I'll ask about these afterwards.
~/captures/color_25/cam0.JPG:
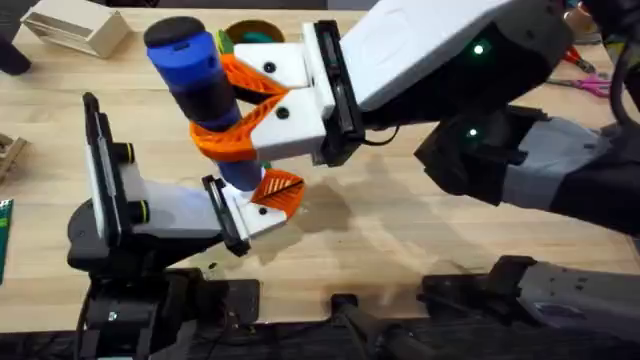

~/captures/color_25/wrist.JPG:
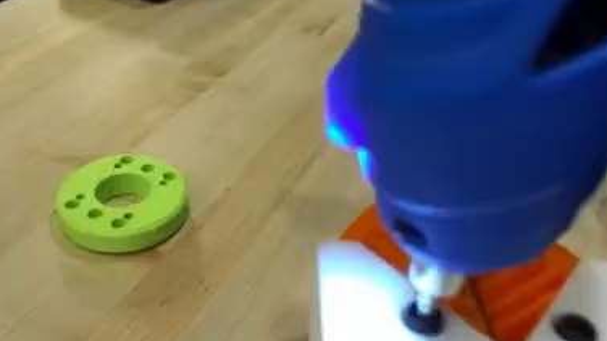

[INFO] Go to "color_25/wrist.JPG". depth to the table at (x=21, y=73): 561 millimeters
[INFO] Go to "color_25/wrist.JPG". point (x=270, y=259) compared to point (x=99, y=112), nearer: point (x=270, y=259)
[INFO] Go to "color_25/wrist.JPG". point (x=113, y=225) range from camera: 379 millimeters
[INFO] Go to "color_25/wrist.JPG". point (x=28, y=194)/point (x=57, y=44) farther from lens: point (x=57, y=44)
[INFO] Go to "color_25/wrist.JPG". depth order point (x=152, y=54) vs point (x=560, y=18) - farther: point (x=152, y=54)
